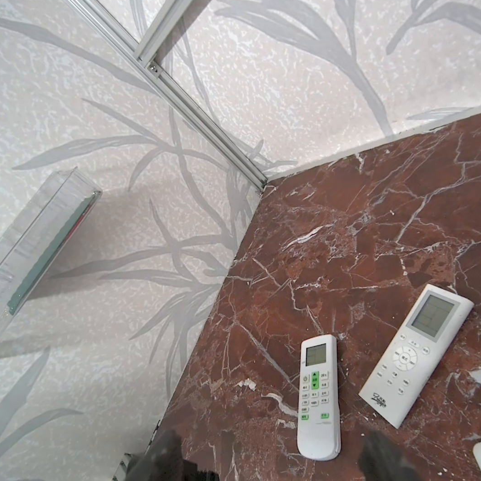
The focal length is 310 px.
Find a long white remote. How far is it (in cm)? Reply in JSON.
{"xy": [422, 339], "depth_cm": 35.1}
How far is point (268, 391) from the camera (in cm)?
49.1
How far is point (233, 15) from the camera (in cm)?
53.8
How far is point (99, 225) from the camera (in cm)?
65.5
